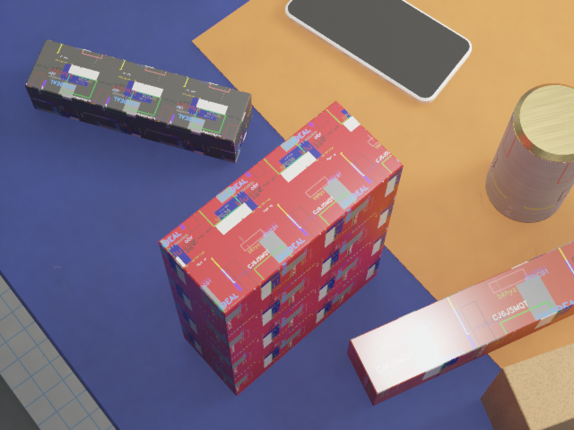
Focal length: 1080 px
Please tell me whether the phone at <387, 41> or the can at <534, 156> is farther from the camera. Use a full sentence.
=> When the phone at <387, 41> and the can at <534, 156> are compared by camera distance, the farther is the phone.
What distance is the box at <140, 100> from the camera at? Use a full sentence.
=> The distance from the camera to the box at <140, 100> is 88.6 centimeters.
Tell me if pixel <446, 174> is farther away than pixel <496, 385>. Answer yes or no.
=> yes
Give the 3D distance separating pixel <97, 182> and the box at <140, 100>. Use a full sentence.
=> Measured in 3D, the distance from pixel <97, 182> to the box at <140, 100> is 7.8 centimeters.
